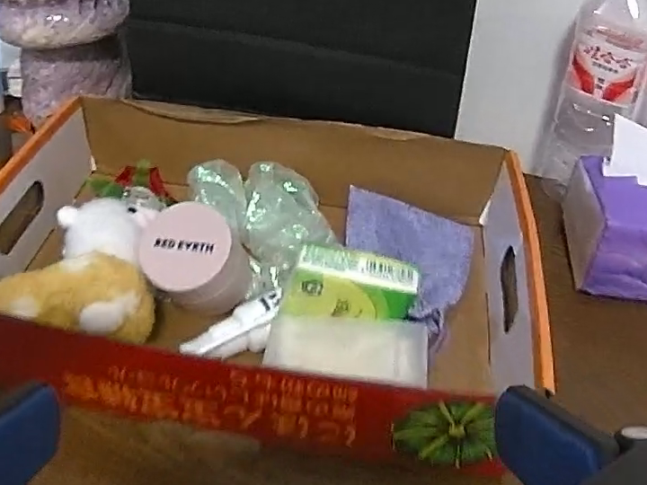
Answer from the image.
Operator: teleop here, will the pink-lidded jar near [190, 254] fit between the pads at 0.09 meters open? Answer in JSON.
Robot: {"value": true}
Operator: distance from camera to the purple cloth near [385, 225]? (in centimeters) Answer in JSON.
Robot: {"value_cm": 45.0}
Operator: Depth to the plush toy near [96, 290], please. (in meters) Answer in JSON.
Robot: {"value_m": 0.342}
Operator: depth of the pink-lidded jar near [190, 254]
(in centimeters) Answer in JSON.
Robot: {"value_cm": 37.0}
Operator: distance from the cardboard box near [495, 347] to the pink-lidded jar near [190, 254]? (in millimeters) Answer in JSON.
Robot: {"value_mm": 186}
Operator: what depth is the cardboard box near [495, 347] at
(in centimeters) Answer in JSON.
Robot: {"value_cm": 38.0}
